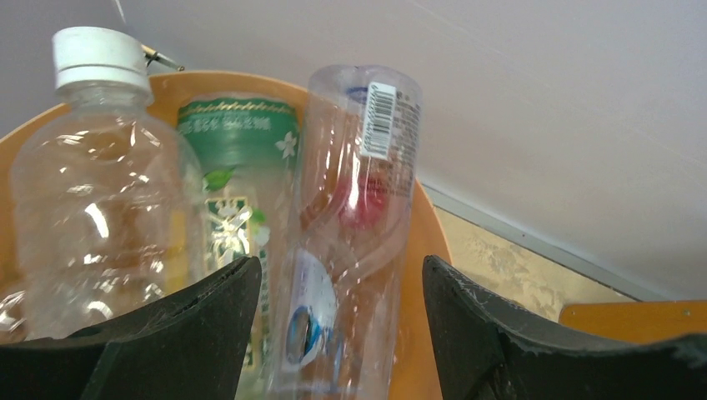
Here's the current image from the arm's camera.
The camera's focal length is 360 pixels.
how far the bin seen at <178, 87> from gripper fingers Answer: Approx. 11.9 cm.
Should you shift left or right to be lined up with the bottle seen at <107, 171>? Answer: Left.
Is the bottle seen at <107, 171> beyond where the jaws end up after a 1 cm advance along their pointing direction? Answer: Yes.
